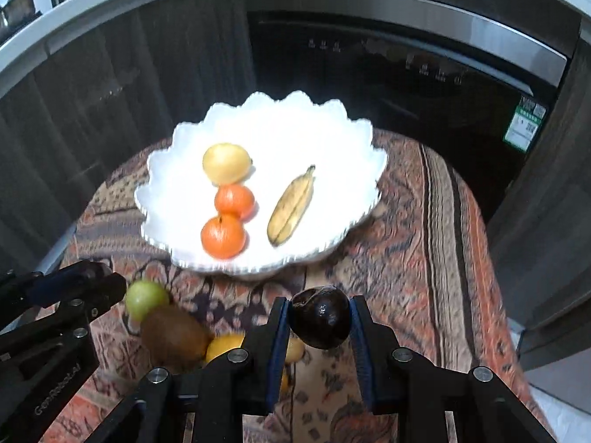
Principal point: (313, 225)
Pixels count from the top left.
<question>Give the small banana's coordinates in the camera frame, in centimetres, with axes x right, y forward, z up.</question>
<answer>[-2.8, 27.8, 2.6]</answer>
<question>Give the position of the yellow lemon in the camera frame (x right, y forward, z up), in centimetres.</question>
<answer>[-11.0, 30.1, 8.2]</answer>
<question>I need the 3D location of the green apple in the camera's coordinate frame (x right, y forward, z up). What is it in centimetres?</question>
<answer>[-16.4, 21.3, -6.2]</answer>
